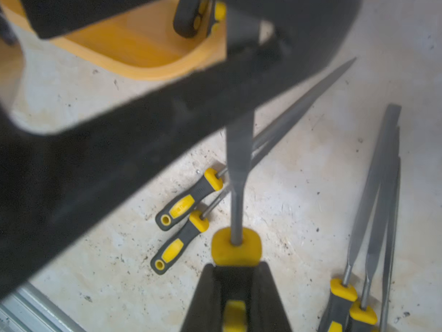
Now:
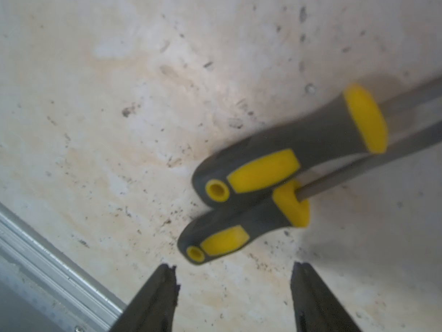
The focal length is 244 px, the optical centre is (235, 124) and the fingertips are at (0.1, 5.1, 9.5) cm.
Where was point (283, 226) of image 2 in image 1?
[197, 233]
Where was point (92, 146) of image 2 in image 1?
[105, 217]
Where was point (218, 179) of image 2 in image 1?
[165, 214]
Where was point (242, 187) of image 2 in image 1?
[175, 215]
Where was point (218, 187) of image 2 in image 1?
[166, 217]
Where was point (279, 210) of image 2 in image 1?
[193, 224]
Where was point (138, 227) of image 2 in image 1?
[128, 268]
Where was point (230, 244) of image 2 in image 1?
[175, 252]
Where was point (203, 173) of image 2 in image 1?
[160, 213]
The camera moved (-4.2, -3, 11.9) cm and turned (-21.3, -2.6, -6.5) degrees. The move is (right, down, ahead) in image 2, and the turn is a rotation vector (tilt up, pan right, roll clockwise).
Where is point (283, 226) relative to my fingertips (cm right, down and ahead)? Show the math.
Same point in image 1: (197, 233)
Lens distortion: small
Corrected for the turn = (197, 233) rotated by (21.3, 2.6, 6.5) degrees = (205, 132)
Shift in y = 132 - 226 = -94 px
Pixels from centre = 132 - 124 = 8 px
Depth = (focal length * move down - pixels from centre * move ahead) / shift = (244 * (-3) - 8 * 11.9) / (-94) = (-732 - 95.2) / (-94) = -827.2 / (-94) = 8.8 cm
Right of the camera ~ 1.7 cm
Down from the camera ~ 3.4 cm
From the fingertips = (right, down, depth) - fingertips = (1.7, 3.4, 8.8) - (0.1, 5.1, 9.5) = (1.6, -1.7, -0.7) cm
If I closed now, would that point be between the fingertips? no
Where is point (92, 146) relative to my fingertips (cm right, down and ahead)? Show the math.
Same point in image 1: (105, 217)
Lens distortion: small, but non-square pixels can throw off triangulation
Estimated depth ~ 11.5 cm
Right of the camera = (x - centre x) * depth / focal length = (92 - 235) * 11.5 / 244 = -6.7 cm
Down from the camera = (y - centre y) * depth / focal length = (146 - 124) * 11.5 / 244 = 1.0 cm
From the fingertips = (right, down, depth) - fingertips = (-6.7, 1.0, 11.5) - (0.1, 5.1, 9.5) = (-6.8, -4.1, 2.0) cm
If I closed now, would that point be between the fingertips? no
